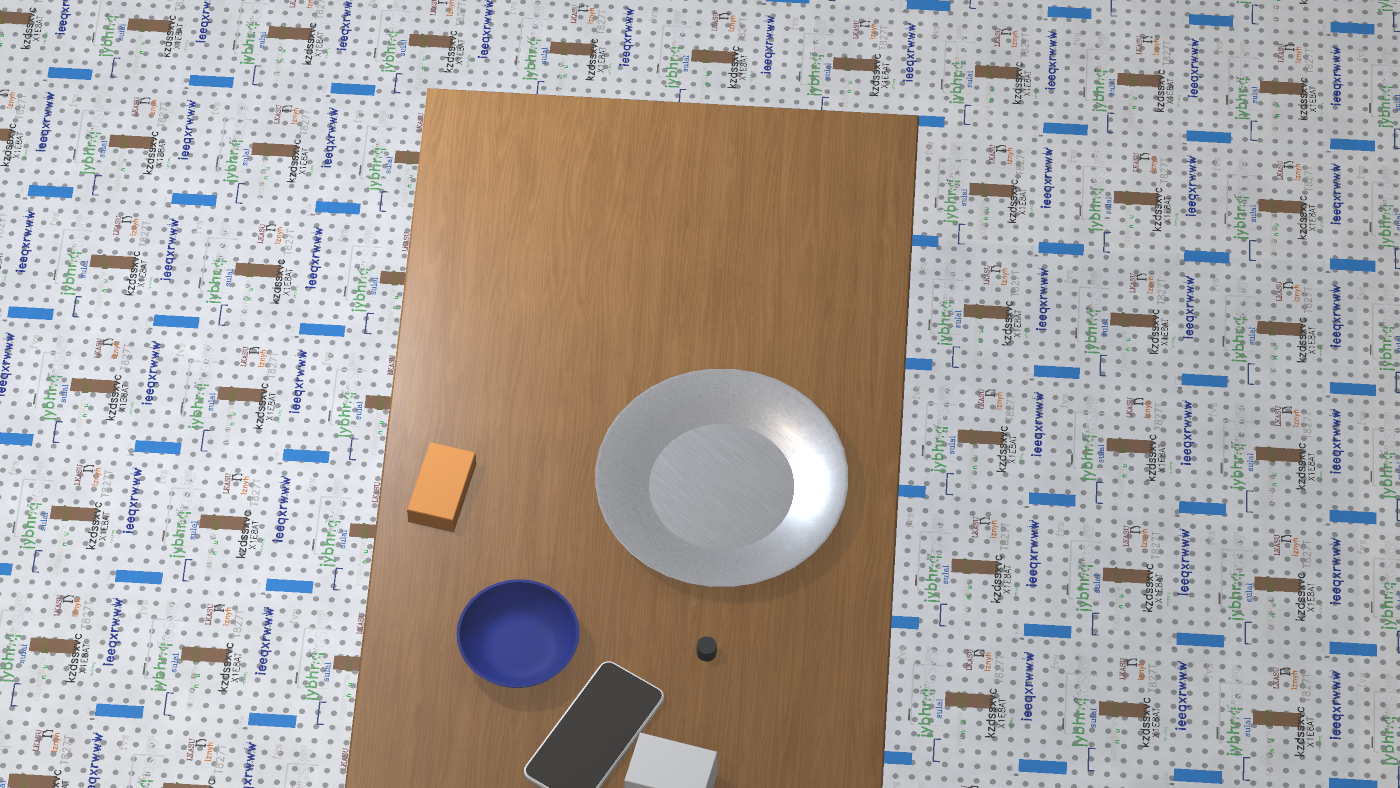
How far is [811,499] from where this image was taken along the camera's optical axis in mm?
4886

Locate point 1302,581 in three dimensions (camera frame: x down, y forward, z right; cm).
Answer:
(21.3, 559.5, 68.5)

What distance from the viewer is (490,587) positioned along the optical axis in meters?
4.812

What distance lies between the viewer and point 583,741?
4.748 meters

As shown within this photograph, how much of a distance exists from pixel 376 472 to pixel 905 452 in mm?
611

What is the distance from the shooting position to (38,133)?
5.918 metres

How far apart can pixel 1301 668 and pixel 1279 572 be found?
125 millimetres

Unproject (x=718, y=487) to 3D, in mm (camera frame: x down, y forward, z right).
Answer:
(93, 4900, 18)

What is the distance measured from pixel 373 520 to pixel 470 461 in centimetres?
76.4

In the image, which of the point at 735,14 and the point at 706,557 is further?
the point at 735,14

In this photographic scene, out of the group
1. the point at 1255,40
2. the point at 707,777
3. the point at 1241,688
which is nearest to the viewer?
the point at 707,777

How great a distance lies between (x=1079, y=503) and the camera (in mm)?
5649

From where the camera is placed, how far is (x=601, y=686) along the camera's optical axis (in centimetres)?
477.9

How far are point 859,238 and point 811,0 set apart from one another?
1.013 m

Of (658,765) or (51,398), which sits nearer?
(658,765)

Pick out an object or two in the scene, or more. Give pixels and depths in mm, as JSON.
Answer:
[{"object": "bowl", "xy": [518, 633], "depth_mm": 4814}, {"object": "phone", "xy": [595, 730], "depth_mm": 4754}]

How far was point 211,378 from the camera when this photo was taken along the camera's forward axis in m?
5.738

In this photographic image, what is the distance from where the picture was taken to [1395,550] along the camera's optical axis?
221.11 inches
